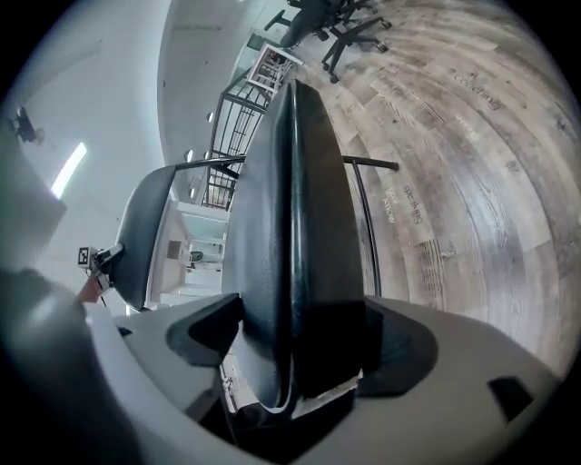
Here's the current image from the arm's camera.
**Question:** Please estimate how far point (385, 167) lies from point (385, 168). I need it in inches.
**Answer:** 0.9 inches

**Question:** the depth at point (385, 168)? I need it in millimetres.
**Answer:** 393 millimetres

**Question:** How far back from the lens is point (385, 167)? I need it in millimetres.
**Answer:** 375 millimetres

